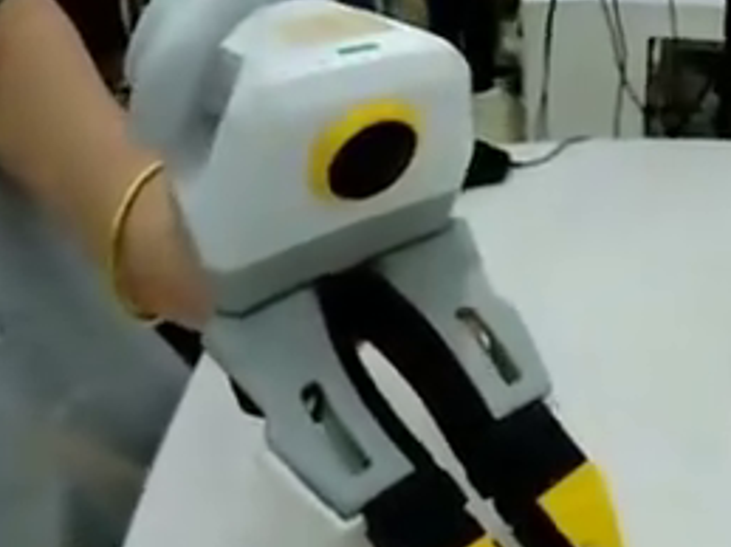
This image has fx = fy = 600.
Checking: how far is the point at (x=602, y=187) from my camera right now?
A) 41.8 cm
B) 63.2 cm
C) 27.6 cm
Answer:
A) 41.8 cm
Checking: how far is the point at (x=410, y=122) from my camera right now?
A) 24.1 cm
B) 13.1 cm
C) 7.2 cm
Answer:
B) 13.1 cm
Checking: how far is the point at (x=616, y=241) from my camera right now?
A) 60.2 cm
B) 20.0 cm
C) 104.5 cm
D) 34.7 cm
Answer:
D) 34.7 cm
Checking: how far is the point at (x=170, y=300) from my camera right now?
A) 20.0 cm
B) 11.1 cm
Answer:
A) 20.0 cm
